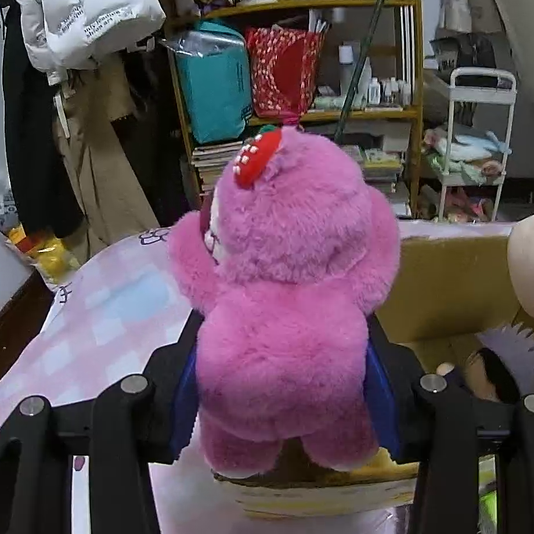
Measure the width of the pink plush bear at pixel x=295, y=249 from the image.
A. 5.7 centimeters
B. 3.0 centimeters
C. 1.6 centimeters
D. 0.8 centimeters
A
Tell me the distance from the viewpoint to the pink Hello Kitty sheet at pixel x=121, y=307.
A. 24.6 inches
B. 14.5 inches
B
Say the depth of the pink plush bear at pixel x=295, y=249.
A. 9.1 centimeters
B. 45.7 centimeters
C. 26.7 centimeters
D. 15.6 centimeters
A
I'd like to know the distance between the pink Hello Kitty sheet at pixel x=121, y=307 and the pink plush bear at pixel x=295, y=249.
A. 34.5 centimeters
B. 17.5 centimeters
A
